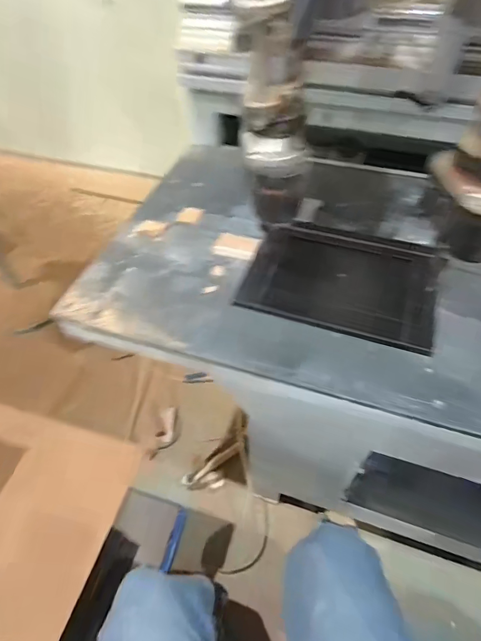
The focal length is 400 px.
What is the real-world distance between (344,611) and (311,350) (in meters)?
0.35

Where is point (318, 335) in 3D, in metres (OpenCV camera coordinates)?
(0.108, 0.020, 0.555)

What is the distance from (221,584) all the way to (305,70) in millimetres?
1174

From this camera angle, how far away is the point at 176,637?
0.56 m

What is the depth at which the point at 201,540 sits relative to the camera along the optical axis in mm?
1072

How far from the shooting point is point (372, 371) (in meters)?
0.52

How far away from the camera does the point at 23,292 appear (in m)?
1.57

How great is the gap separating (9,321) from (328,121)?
1.35 m

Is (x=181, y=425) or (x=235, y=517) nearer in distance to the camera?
(x=235, y=517)

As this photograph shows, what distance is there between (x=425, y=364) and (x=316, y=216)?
31.6 centimetres

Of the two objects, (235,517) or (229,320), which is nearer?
(229,320)

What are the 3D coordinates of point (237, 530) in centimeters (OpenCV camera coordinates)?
(-0.8, 57.0, 108.4)

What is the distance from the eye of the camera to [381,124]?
777 mm

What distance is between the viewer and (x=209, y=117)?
848mm

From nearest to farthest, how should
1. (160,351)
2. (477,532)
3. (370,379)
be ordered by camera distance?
(370,379) → (160,351) → (477,532)

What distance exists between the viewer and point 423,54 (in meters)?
0.67

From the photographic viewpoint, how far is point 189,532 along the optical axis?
3.529 feet

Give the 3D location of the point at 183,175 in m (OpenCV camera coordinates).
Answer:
(-0.116, -0.296, 0.816)

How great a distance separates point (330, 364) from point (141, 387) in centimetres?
93.9

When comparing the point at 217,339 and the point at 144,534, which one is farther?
the point at 144,534

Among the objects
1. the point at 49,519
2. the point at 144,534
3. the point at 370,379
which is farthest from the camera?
the point at 144,534

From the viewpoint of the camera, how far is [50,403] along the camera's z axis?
1334mm

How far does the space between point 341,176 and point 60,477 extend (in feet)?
2.63
